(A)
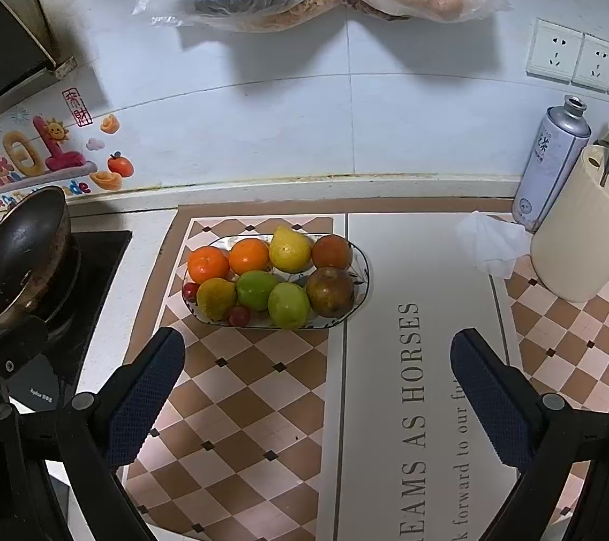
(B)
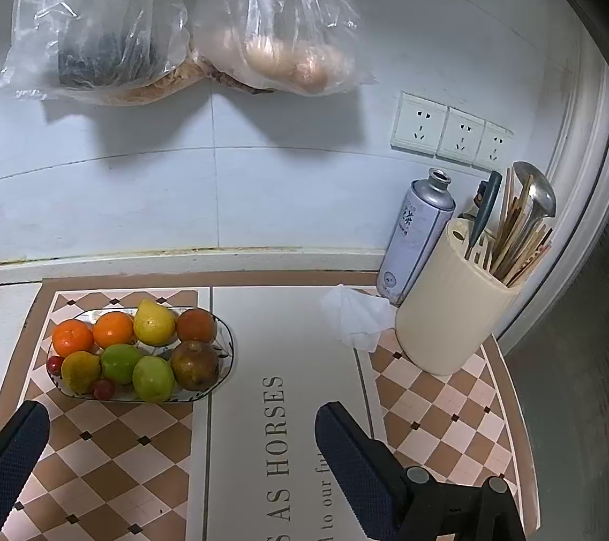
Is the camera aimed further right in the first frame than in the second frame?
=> no
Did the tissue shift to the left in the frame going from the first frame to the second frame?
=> yes
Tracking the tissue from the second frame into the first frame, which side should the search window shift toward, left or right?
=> right
